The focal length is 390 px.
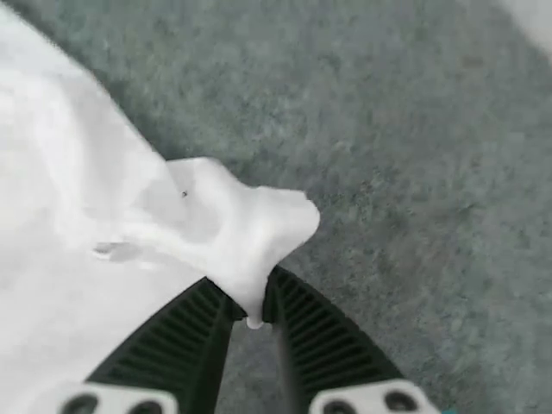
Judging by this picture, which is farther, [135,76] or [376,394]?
[135,76]

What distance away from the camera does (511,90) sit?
27.2 cm

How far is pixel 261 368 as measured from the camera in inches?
8.34

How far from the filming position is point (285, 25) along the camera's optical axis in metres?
0.23

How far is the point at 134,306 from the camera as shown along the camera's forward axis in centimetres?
16.7

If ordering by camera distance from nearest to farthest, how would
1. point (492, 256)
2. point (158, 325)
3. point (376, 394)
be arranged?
point (376, 394) → point (158, 325) → point (492, 256)

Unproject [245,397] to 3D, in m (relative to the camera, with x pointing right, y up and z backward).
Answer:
(-0.014, -0.103, -0.209)

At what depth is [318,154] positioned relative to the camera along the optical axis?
8.99 inches

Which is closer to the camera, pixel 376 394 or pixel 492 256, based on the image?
pixel 376 394

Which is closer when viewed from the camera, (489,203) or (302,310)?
(302,310)

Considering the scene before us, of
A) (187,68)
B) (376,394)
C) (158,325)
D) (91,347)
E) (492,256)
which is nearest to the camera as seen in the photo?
(376,394)

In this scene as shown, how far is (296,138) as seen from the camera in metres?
0.22

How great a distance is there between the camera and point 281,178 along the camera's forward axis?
8.68 inches

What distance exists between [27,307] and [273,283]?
0.11 metres

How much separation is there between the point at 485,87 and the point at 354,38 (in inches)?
3.95

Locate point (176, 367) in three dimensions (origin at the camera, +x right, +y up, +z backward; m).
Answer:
(-0.021, -0.035, -0.084)

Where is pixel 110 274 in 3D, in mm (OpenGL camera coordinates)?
(-69, -30, -167)

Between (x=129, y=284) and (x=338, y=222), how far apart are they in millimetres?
120

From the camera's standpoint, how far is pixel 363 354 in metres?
0.09

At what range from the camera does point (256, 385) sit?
21.1 cm

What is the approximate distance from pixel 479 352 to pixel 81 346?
23.9cm

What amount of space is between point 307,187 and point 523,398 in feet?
0.71

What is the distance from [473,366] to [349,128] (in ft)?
0.58
